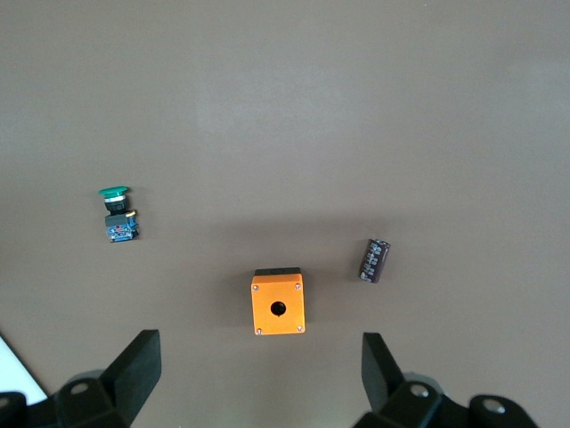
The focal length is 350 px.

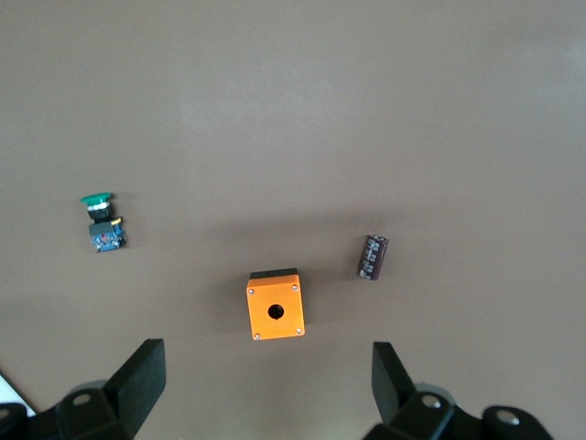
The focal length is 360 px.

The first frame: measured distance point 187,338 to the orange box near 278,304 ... 176 mm
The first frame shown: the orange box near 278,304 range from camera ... 505 mm
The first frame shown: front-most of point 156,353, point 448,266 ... Point 156,353
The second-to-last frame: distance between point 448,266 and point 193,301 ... 408 mm
